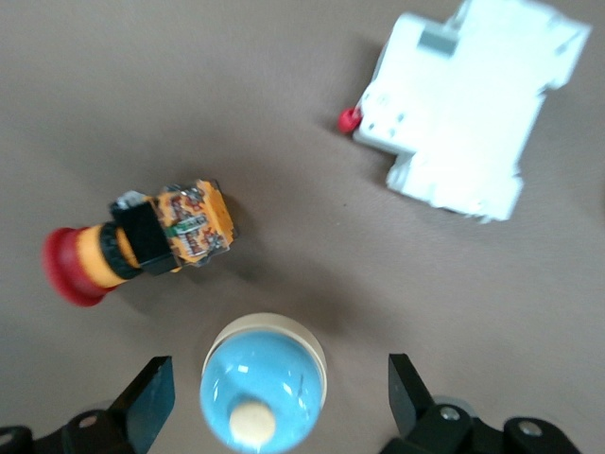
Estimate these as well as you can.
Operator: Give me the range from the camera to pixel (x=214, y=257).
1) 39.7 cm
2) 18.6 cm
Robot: 2) 18.6 cm
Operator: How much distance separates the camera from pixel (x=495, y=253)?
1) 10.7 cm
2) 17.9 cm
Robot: 2) 17.9 cm
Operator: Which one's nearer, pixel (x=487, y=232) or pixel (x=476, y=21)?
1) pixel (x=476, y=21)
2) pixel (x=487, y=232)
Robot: 1) pixel (x=476, y=21)
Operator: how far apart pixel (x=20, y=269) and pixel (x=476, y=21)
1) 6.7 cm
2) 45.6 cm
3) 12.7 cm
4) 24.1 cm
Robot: 4) 24.1 cm
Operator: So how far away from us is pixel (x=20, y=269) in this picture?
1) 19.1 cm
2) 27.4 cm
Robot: 1) 19.1 cm
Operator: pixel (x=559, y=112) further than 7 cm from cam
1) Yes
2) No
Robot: 1) Yes
